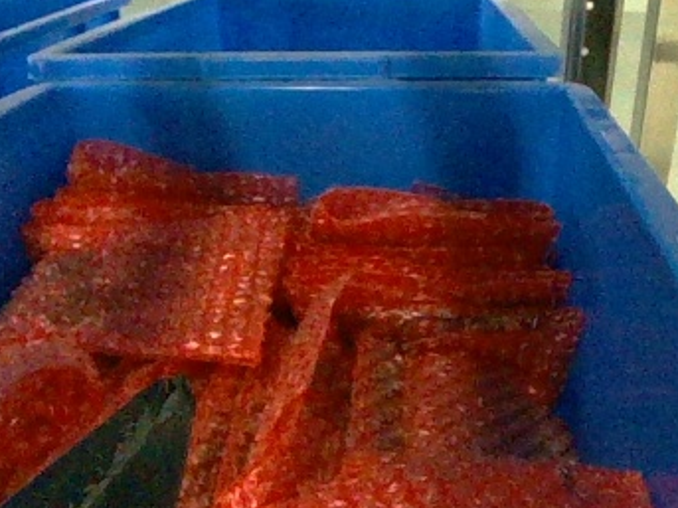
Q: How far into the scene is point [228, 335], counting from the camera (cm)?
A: 36.4 cm
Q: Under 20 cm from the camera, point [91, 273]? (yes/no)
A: no
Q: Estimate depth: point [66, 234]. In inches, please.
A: 18.1 in
